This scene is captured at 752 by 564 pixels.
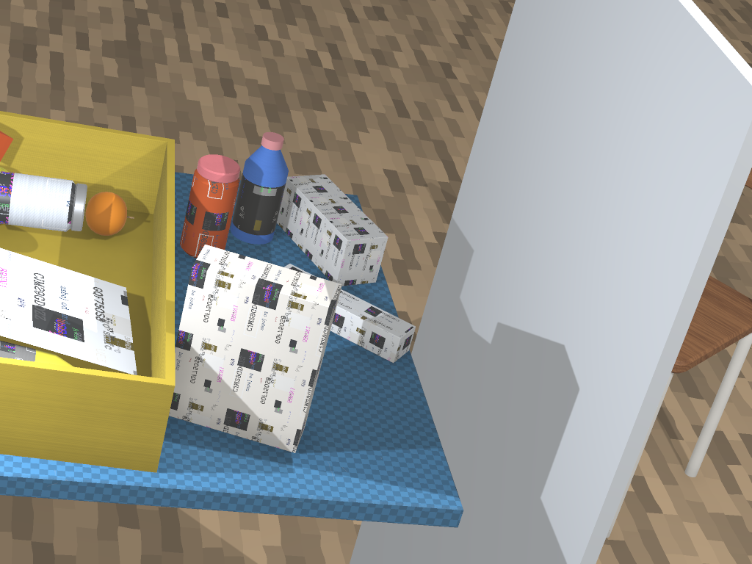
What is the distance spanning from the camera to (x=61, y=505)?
310.0cm

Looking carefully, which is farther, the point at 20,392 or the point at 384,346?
the point at 384,346

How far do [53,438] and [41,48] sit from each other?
3303 millimetres

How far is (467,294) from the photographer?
2.454 meters

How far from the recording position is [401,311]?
4.035m

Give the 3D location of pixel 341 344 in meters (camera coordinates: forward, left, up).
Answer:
(2.121, 0.045, -0.083)

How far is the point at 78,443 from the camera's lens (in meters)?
1.768

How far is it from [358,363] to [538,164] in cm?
38.7

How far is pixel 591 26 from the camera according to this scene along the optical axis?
6.866 feet

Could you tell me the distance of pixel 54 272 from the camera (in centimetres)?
199.8

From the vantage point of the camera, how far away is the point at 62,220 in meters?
2.074

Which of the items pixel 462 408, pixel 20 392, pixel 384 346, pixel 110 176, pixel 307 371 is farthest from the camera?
pixel 462 408

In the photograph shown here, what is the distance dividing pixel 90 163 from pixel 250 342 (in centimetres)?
53.9

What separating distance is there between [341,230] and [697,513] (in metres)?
1.660

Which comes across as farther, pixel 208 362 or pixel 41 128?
pixel 41 128

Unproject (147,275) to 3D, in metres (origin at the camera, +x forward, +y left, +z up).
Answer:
(2.149, 0.306, 0.008)

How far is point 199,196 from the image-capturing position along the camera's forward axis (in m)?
2.175
